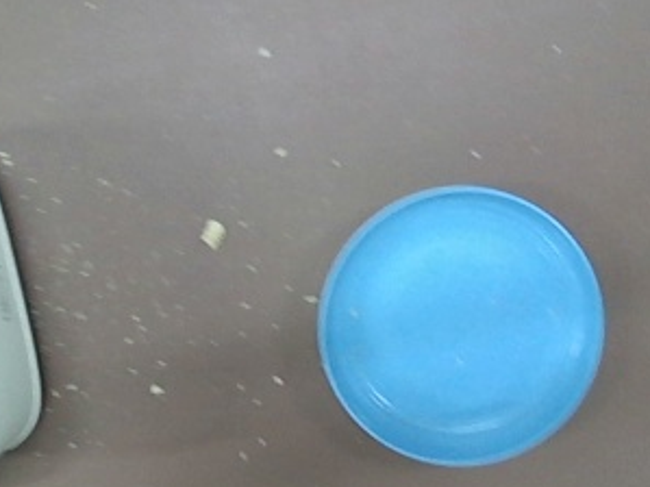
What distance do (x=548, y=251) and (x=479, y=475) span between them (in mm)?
175

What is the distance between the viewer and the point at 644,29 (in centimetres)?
58.1

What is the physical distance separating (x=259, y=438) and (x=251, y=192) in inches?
7.10

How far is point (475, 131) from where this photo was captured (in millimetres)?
592

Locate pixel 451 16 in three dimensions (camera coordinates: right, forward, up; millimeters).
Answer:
(88, 583, 158)

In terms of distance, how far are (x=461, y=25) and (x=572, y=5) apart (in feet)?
0.258

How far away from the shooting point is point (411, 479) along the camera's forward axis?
2.042 feet

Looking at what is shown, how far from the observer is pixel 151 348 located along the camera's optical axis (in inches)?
24.20

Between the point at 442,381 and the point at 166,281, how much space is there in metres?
0.211

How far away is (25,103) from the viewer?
59.6 cm

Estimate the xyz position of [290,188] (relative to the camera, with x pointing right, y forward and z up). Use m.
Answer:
(-0.024, 0.599, 0.039)

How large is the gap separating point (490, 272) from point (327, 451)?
17.7 cm

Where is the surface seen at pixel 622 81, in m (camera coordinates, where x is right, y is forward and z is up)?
(0.210, 0.586, 0.114)

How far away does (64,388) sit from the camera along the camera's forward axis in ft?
2.032

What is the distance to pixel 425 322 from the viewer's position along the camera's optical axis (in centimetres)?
60.4

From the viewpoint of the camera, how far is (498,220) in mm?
590

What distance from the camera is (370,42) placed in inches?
23.08

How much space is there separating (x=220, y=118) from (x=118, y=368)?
7.69 inches

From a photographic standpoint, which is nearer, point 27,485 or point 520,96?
point 520,96

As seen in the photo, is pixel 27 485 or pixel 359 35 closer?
pixel 359 35
